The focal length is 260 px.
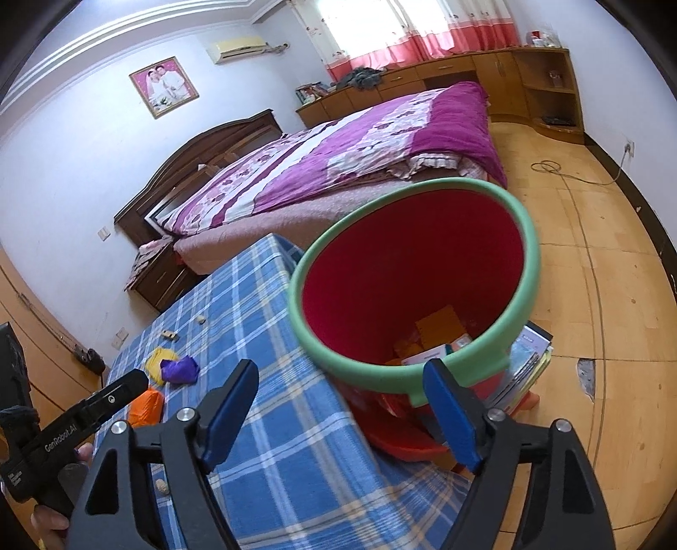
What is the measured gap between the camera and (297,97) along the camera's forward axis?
2801mm

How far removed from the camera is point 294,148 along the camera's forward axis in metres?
1.698

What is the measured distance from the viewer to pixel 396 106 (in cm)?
128.1

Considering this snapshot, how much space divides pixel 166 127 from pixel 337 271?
2.526 meters

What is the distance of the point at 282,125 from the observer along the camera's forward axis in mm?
2695

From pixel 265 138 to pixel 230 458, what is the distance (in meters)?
2.998

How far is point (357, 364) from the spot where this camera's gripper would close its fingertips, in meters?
0.053

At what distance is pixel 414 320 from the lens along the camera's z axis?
1.449 feet

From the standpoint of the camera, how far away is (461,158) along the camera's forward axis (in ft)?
1.620

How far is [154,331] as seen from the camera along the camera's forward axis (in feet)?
1.507

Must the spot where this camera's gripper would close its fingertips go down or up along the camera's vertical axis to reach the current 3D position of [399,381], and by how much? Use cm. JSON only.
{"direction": "down", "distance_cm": 2.2}

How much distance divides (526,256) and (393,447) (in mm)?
200

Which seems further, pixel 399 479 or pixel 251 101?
pixel 251 101

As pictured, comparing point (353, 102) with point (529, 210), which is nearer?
point (529, 210)

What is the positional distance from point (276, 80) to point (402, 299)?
3.621 meters

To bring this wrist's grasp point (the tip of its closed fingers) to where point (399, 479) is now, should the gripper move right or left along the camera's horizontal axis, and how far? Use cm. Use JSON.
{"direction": "right", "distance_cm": 5.2}

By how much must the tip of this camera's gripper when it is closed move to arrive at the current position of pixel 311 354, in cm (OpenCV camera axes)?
(-2.4, 1.3, 7.9)

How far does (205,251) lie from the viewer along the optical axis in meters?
1.333

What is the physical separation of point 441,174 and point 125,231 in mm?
2168

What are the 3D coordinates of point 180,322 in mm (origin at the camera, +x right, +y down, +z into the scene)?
(-299, 53, 422)

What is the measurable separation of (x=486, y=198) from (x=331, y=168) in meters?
0.630

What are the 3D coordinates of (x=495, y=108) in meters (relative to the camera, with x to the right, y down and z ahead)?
(1.546, -1.840, 1.727)

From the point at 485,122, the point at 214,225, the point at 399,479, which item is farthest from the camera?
the point at 214,225

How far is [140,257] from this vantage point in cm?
150.4

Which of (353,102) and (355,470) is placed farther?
(353,102)

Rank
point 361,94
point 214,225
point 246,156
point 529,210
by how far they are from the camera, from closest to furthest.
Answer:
point 529,210 < point 214,225 < point 246,156 < point 361,94

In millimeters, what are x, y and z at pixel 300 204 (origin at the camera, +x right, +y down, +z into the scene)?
(-133, -302, 835)
